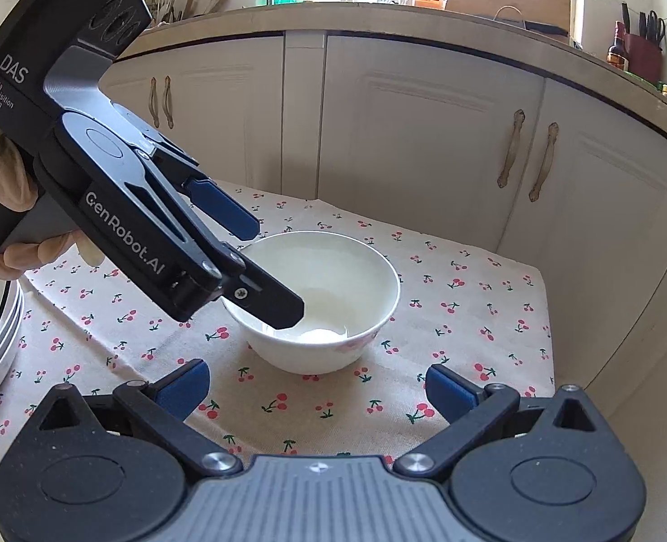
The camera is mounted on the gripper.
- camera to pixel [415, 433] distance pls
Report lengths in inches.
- 6.9 in
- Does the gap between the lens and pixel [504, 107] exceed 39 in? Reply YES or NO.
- NO
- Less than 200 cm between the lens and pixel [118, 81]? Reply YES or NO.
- YES
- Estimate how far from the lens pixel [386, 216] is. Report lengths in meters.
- 0.645 m
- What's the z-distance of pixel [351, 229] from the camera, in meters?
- 0.365 m
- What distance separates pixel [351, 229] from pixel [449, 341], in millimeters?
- 173 mm
